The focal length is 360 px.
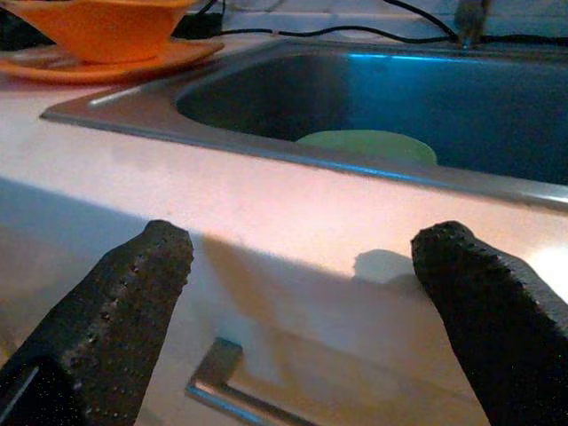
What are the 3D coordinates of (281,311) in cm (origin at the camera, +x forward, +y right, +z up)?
(13.3, -0.1, -3.8)

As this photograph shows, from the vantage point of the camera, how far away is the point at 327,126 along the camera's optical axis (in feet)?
1.758

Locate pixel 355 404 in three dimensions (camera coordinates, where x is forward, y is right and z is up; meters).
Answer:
(0.143, 0.029, -0.079)

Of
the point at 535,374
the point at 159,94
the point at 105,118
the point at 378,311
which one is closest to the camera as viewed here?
the point at 535,374

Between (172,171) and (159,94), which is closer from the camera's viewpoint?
(172,171)

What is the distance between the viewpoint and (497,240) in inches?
4.30

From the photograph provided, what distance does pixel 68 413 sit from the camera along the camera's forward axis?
5.5cm

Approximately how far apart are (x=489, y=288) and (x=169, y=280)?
0.072m

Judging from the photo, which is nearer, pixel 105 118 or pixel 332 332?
pixel 332 332

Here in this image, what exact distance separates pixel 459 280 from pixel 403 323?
0.087 ft

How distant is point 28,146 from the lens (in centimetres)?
19.5

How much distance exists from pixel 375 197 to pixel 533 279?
75mm

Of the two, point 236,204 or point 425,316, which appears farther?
point 236,204

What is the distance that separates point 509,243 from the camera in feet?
0.357

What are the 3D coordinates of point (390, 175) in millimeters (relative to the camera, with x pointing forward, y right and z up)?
(150, 45, 14)

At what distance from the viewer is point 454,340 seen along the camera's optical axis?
0.084 meters

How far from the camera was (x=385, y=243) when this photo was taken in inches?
4.59

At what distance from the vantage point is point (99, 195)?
0.149 m

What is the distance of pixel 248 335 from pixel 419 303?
84 millimetres

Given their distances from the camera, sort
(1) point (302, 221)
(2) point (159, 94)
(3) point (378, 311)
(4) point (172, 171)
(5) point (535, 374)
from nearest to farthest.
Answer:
(5) point (535, 374) → (3) point (378, 311) → (1) point (302, 221) → (4) point (172, 171) → (2) point (159, 94)

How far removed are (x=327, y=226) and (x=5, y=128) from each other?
221mm

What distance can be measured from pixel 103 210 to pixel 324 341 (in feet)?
0.336

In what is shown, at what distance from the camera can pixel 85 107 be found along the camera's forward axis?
238 millimetres
